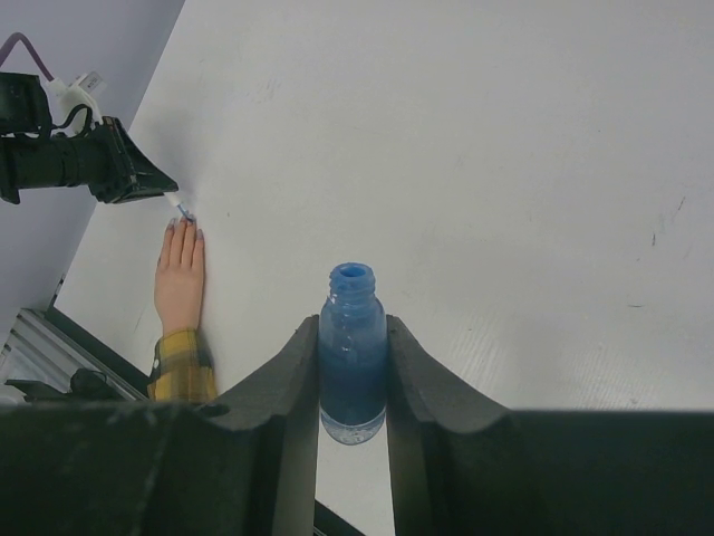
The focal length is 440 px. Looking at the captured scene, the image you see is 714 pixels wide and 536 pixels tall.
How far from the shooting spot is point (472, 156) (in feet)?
1.68

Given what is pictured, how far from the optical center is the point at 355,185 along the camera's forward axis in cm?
56.6

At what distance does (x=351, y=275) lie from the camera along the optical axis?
11.6cm

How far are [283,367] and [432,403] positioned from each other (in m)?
0.04

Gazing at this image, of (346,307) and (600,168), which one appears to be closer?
(346,307)

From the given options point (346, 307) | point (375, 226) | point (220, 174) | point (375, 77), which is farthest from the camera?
point (220, 174)

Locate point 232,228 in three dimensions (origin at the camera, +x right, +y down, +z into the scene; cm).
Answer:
(-18.3, -6.6, 63.4)

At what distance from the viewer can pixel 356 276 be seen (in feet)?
0.38

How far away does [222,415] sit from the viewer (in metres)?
0.07

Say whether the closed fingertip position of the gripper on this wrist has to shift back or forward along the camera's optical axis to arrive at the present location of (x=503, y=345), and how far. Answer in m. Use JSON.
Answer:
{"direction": "forward", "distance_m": 0.313}

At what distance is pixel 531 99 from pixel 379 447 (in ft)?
1.42

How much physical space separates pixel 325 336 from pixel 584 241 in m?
0.41

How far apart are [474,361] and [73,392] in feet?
2.00

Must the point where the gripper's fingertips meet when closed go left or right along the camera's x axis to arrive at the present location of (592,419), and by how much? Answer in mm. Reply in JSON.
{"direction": "right", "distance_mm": 20}

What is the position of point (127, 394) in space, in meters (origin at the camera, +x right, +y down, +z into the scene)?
(-0.350, 0.184, 0.656)

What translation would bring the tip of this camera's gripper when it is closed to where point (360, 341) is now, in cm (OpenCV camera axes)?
(0.2, 0.0, -3.5)

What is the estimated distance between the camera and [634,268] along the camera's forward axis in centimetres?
42.7

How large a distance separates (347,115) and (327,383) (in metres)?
0.53

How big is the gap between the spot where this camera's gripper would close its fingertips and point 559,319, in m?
0.36

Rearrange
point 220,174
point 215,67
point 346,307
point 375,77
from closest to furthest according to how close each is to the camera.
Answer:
point 346,307 < point 375,77 < point 220,174 < point 215,67

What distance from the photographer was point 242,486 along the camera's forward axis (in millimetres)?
51

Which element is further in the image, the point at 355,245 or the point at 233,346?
the point at 233,346

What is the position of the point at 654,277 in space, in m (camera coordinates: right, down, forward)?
(0.288, 0.004, 0.419)

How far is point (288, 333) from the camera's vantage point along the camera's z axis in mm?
566

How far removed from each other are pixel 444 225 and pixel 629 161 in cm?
19.9

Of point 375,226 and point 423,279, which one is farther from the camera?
point 375,226

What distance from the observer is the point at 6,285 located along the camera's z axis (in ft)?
2.49
